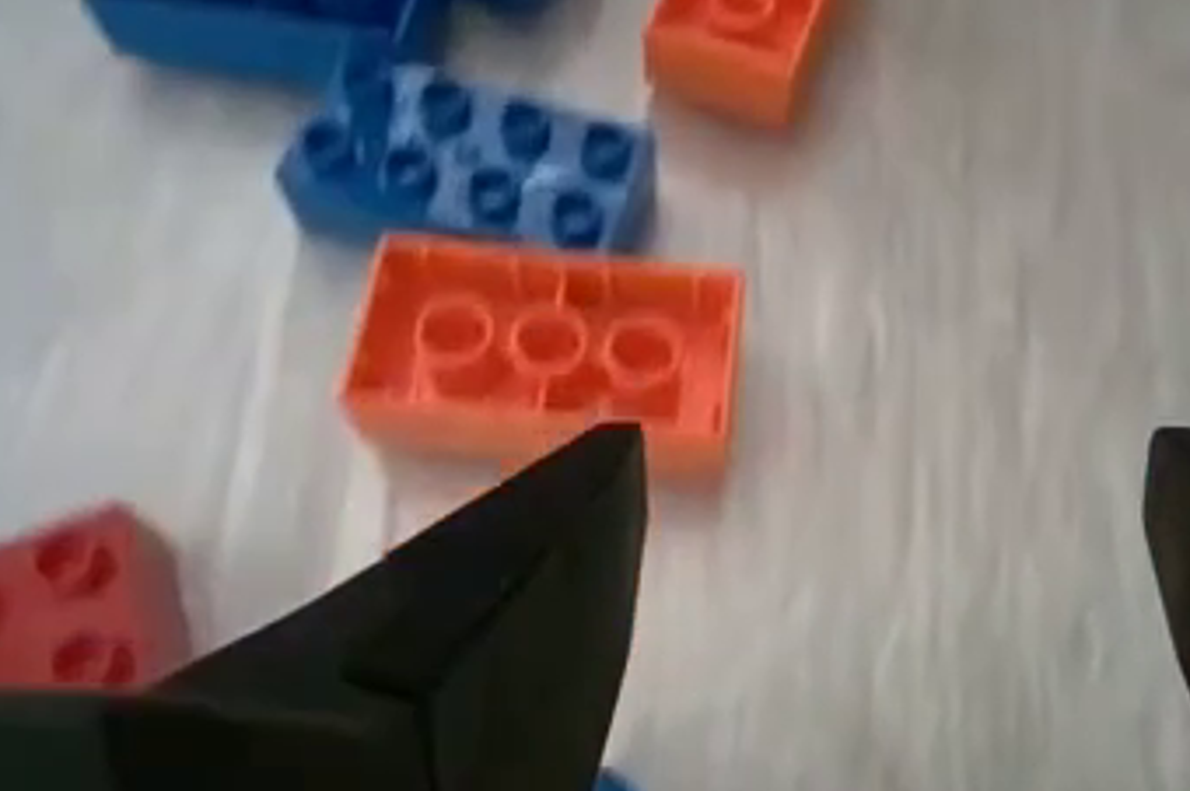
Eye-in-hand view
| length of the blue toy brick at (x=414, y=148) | 65 mm |
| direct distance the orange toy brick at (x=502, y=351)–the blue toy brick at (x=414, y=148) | 43 mm |
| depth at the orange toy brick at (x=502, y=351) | 195 mm |
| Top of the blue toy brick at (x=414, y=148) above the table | 28 mm |
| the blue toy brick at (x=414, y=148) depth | 208 mm |
